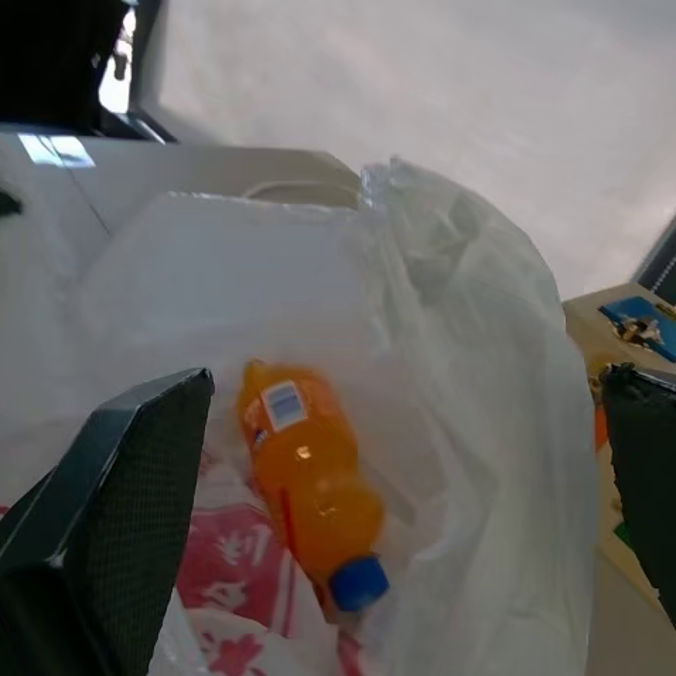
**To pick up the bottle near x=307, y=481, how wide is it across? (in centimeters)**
4.7 centimeters

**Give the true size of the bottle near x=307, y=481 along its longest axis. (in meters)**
0.129 meters

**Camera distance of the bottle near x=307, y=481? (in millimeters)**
259 millimeters

